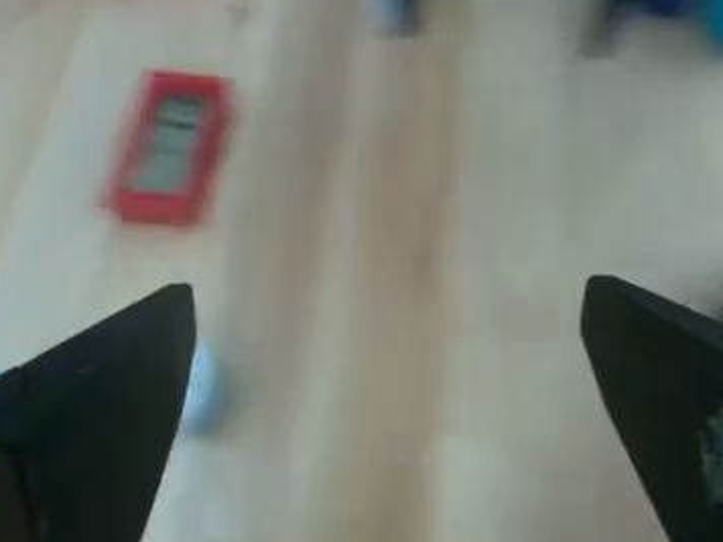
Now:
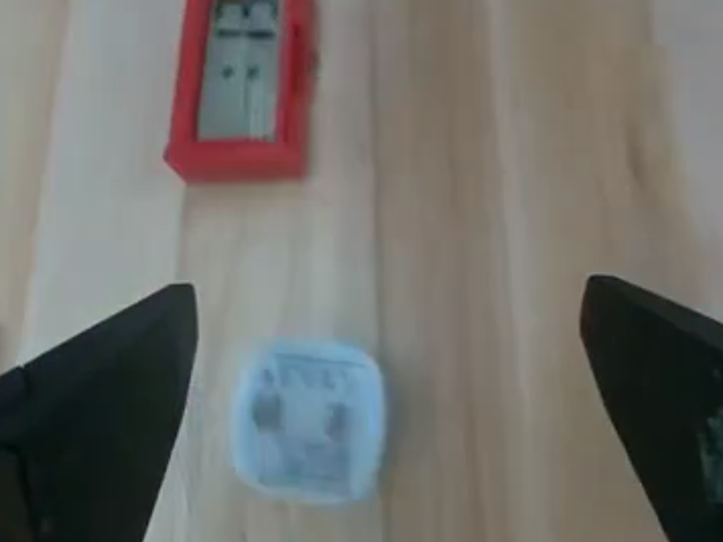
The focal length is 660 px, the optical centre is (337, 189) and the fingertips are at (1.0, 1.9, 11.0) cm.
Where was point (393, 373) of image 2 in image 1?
[226, 371]
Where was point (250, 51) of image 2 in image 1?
[176, 136]
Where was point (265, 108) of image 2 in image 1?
[182, 176]
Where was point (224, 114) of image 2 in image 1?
[152, 176]
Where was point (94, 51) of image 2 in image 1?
[70, 117]
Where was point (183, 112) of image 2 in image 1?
[126, 170]
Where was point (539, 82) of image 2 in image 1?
[370, 188]
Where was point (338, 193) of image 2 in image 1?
[220, 242]
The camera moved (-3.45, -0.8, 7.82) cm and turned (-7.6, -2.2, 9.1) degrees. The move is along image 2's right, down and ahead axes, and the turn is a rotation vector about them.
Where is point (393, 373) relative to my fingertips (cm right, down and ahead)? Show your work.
In image 1: (226, 371)
Lens distortion: small
With the camera's turn undone = (226, 371) rotated by (7.6, 2.2, -9.1) degrees = (277, 292)
Parallax in x = 277 − 393 = -116 px
Pixels from centre = 277 − 337 = -60 px
Depth = (focal length × move right − pixels from centre × move ahead) / parallax = (660 × (-3.45) − (-60) × 7.82) / (-116) = (-2277 − (-469.2)) / (-116) = -1807.8 / (-116) = 15.6 cm
Right of the camera = (x − centre x) × depth / focal length = (393 − 337) × 15.6 / 660 = 1.3 cm
Down from the camera = (y − centre y) × depth / focal length = (373 − 189) × 15.6 / 660 = 4.3 cm
From the fingertips = (right, down, depth) − fingertips = (1.3, 4.3, 15.6) − (1.0, 1.9, 11.0) = (0.3, 2.4, 4.6) cm
Would closing now pinch that exact spot? no
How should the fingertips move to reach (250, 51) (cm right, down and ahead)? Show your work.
In image 1: (176, 136)
Lens distortion: small
With the camera's turn undone = (176, 136) rotated by (7.6, 2.2, -9.1) degrees = (187, 72)
Parallax in x = 187 − 250 = -63 px
Pixels from centre = 187 − 337 = -150 px
Depth = (focal length × move right − pixels from centre × move ahead) / parallax = (660 × (-3.45) − (-150) × 7.82) / (-63) = (-2277 − (-1173)) / (-63) = -1104 / (-63) = 17.5 cm
Right of the camera = (x − centre x) × depth / focal length = (250 − 337) × 17.5 / 660 = -2.3 cm
Down from the camera = (y − centre y) × depth / focal length = (51 − 189) × 17.5 / 660 = -3.7 cm
From the fingertips = (right, down, depth) − fingertips = (-2.3, -3.7, 17.5) − (1.0, 1.9, 11.0) = (-3.3, -5.6, 6.5) cm
Would closing now pinch that exact spot? no
